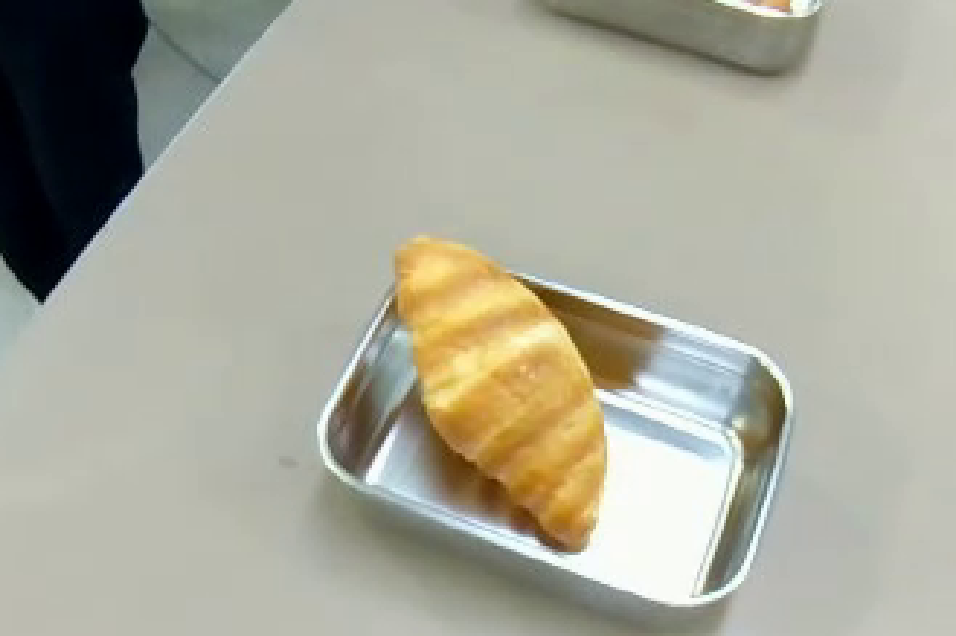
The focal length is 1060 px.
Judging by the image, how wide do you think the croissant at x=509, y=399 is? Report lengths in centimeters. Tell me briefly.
The croissant at x=509, y=399 is roughly 6.6 cm across.
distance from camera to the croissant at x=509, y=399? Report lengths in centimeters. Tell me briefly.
The distance from the camera to the croissant at x=509, y=399 is 42.4 cm.
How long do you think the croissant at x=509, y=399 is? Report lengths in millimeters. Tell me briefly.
Along its longest axis, the croissant at x=509, y=399 measures 123 mm.
